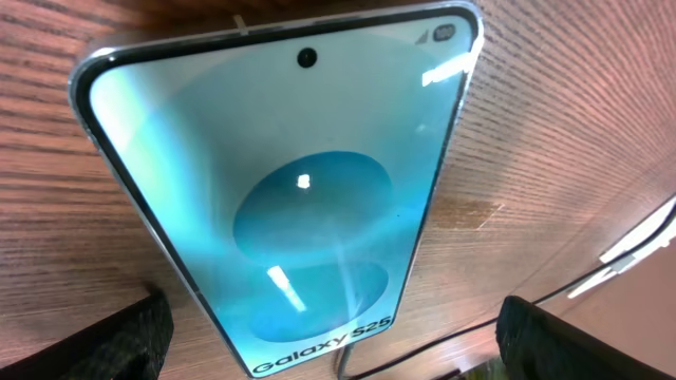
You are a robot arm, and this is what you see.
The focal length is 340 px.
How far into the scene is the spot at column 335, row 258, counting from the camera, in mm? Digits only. 100
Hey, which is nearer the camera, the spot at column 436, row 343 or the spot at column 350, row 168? spot at column 350, row 168
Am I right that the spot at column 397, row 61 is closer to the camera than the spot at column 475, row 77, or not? Yes.
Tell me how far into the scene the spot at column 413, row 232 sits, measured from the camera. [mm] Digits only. 108
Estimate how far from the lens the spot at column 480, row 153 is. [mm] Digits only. 121
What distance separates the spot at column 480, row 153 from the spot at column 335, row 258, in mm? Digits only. 64
